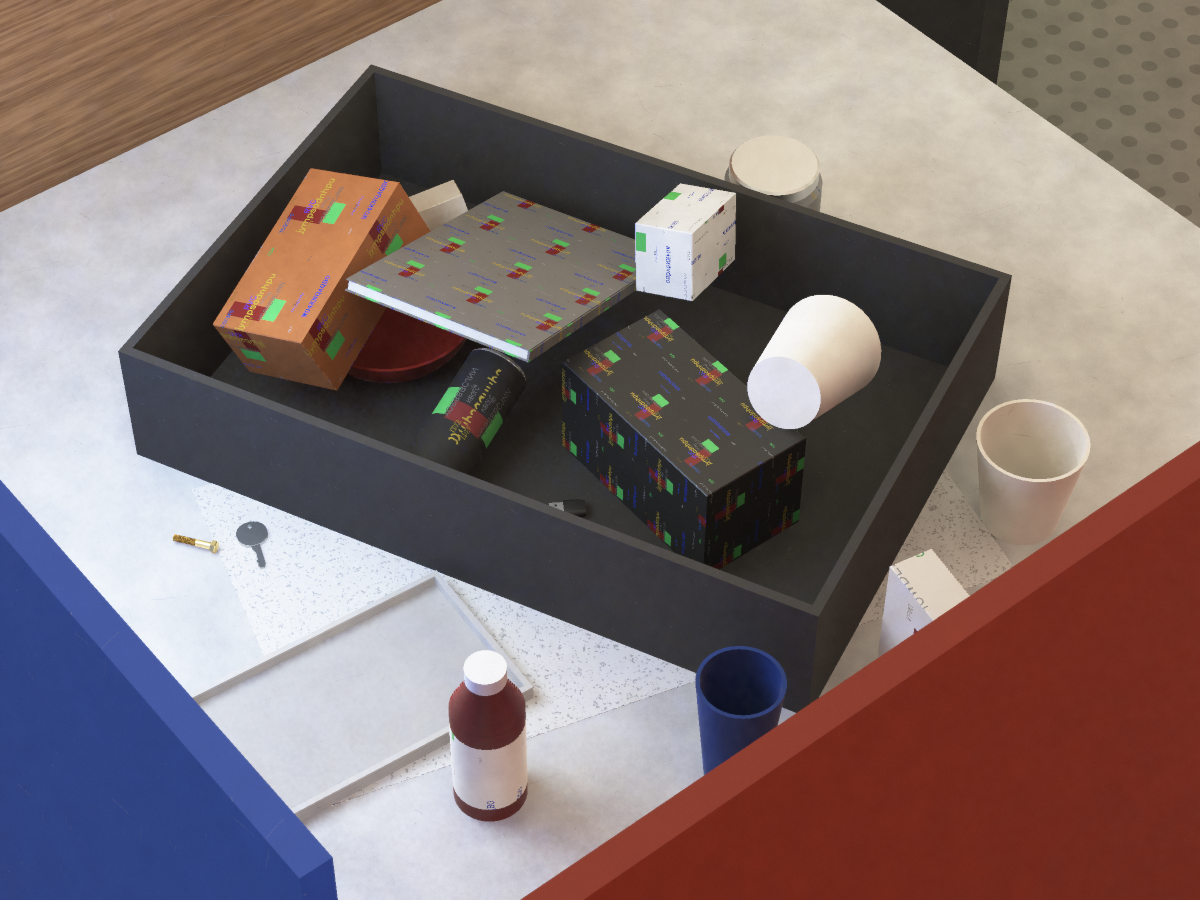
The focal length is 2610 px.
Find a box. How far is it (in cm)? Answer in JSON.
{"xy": [309, 273], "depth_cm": 209.5}
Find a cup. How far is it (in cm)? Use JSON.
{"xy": [814, 361], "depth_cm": 200.8}
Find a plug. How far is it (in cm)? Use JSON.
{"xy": [571, 506], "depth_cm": 209.5}
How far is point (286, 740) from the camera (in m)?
1.95
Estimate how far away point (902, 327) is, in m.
2.21
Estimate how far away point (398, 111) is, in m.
2.31
